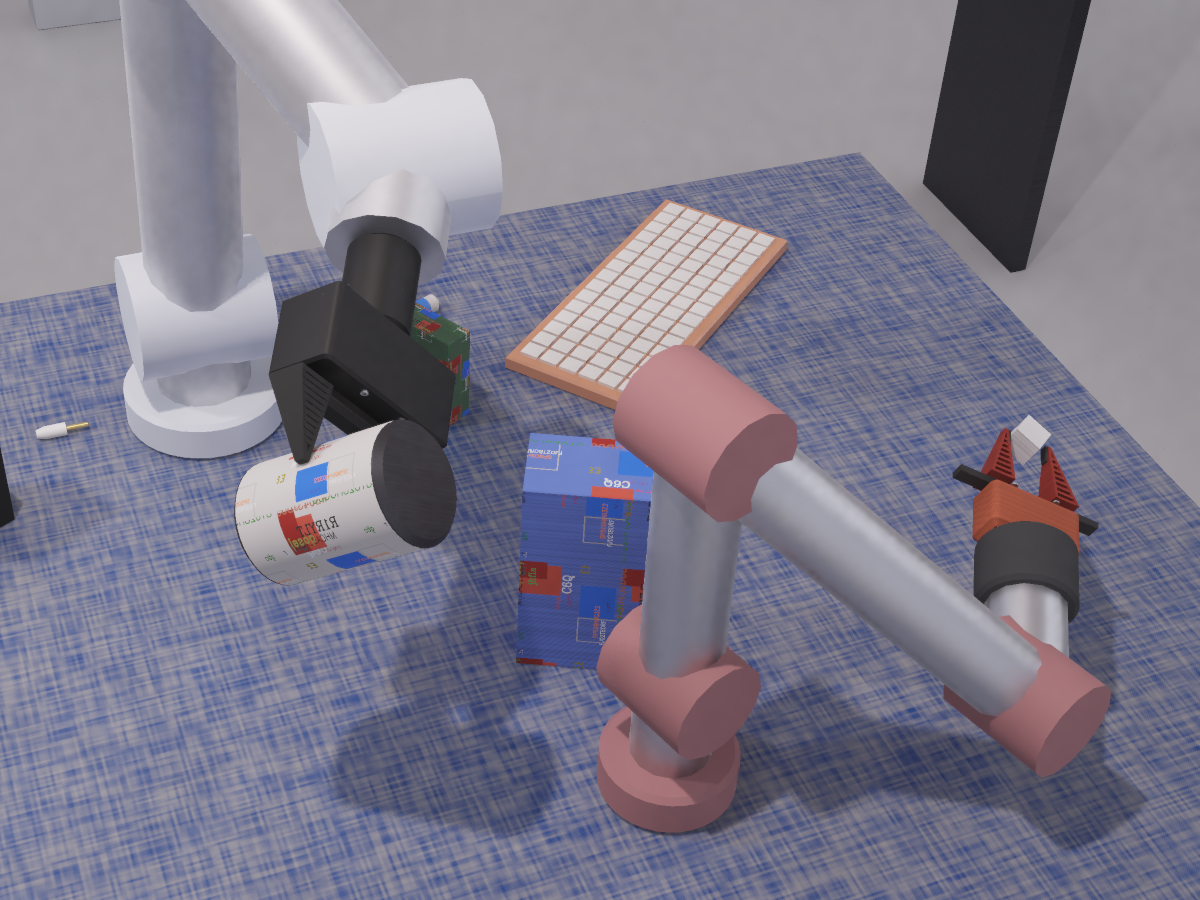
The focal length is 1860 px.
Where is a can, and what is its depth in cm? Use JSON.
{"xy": [346, 504], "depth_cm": 101.6}
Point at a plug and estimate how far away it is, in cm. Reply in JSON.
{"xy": [57, 430], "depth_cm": 149.2}
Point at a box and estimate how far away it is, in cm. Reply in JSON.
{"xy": [579, 547], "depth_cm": 125.9}
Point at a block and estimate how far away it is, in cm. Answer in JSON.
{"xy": [1027, 439], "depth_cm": 133.2}
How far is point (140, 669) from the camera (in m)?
1.311
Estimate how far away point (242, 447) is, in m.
1.490
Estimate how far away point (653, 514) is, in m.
1.091
